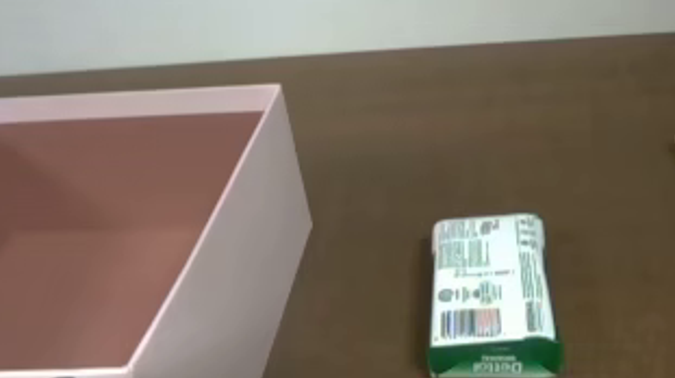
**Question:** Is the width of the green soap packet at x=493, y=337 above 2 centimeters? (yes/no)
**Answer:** yes

